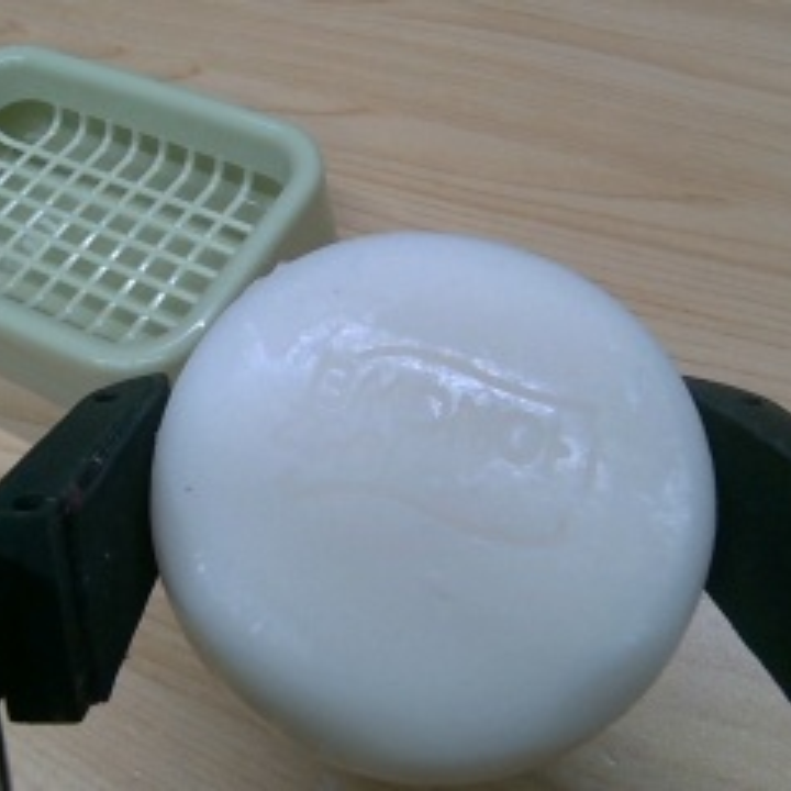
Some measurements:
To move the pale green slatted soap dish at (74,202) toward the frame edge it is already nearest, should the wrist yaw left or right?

Right.

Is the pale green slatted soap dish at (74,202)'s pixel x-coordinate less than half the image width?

Yes.

